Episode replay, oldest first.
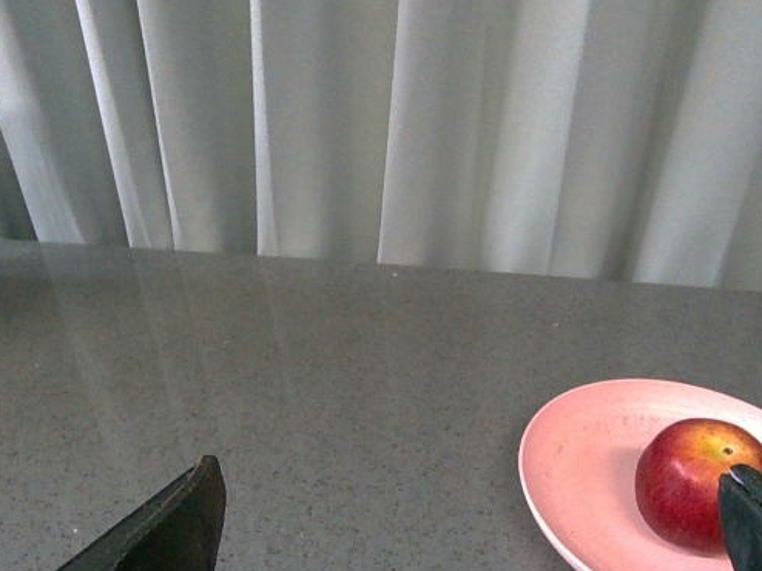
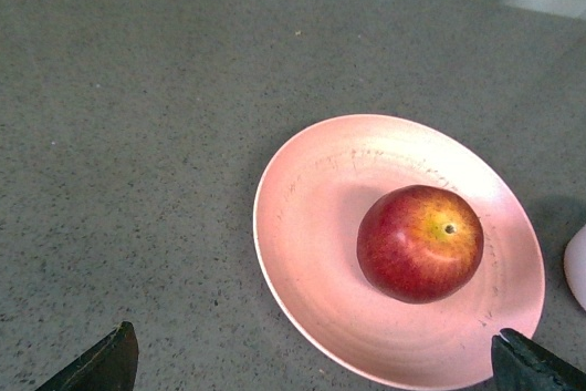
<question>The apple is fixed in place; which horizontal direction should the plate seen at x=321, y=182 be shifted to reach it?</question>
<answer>right</answer>
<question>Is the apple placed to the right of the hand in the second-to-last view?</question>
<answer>yep</answer>
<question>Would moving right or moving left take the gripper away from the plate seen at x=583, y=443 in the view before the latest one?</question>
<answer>left</answer>
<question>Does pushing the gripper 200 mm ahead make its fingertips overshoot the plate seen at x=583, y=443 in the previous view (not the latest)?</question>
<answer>nope</answer>
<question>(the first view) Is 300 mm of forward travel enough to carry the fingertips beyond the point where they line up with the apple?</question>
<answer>yep</answer>
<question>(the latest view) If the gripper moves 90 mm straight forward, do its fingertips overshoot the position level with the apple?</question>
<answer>nope</answer>
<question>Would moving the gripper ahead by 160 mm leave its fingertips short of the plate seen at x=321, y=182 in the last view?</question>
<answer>yep</answer>
